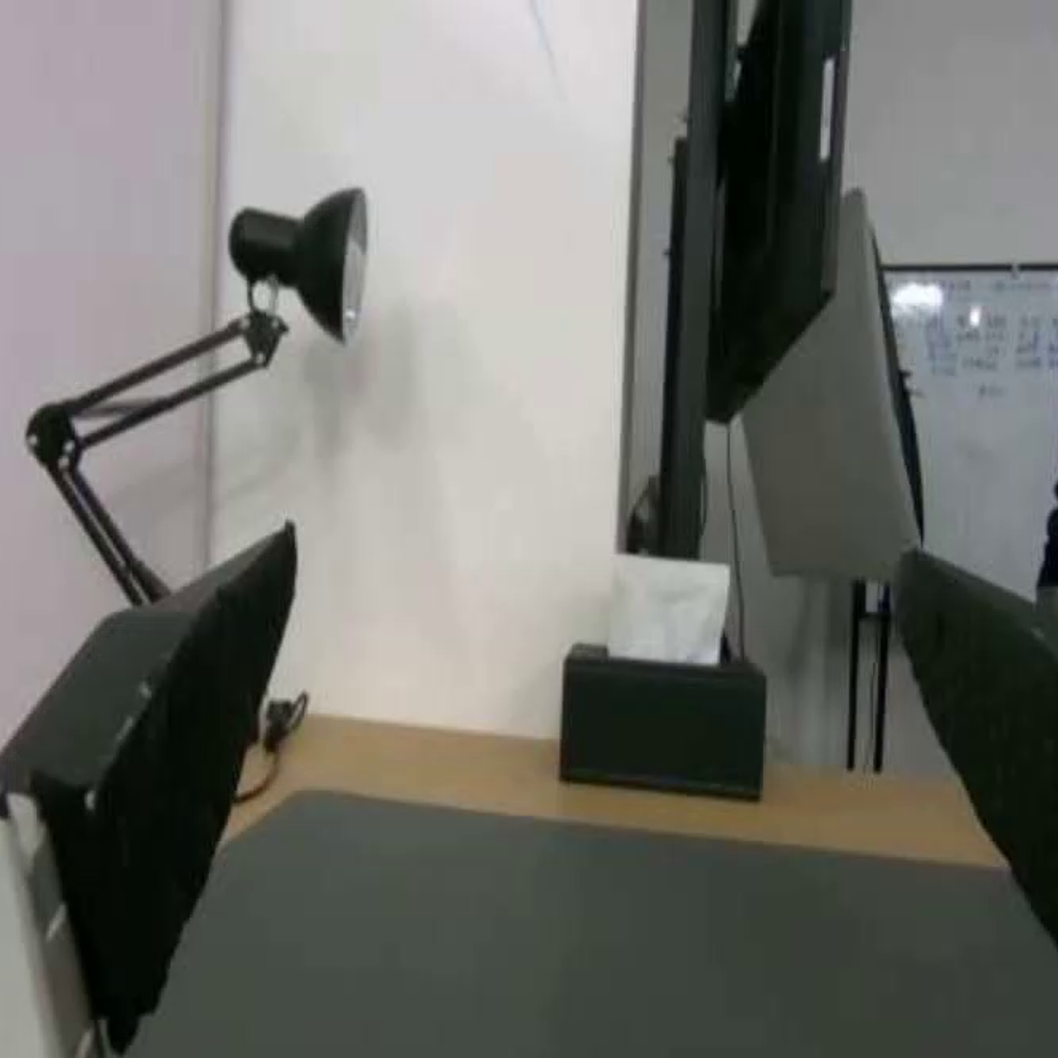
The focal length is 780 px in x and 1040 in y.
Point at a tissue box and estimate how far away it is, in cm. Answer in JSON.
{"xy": [663, 727], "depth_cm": 76.5}
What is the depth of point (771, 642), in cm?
307.5
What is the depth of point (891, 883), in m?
0.577
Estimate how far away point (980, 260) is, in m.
2.728
